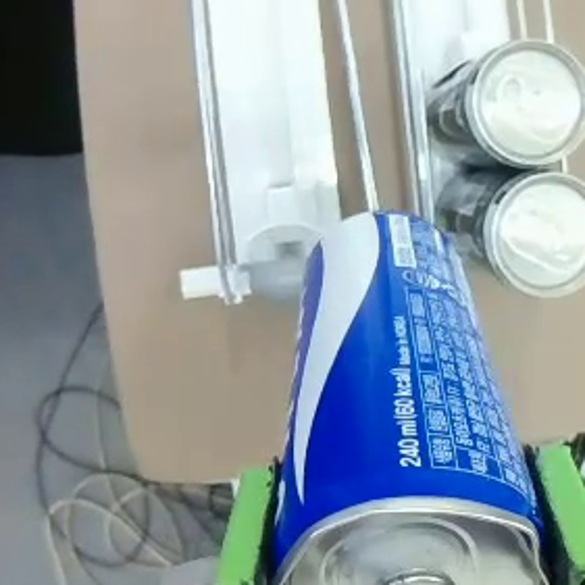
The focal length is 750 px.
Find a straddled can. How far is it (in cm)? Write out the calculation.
Pixel: (536, 227)
Edges: (520, 289), (525, 173)
Span in the image = sqrt((525 - 520)**2 + (289 - 173)**2) = 116 px
Real span ~ 5.1 cm
Distance = focal length * real span / span in the image = 750 * 5.1 / 116 = 33.0 cm
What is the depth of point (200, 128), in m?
0.438
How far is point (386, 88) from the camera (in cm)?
44.6
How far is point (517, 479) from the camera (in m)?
0.122
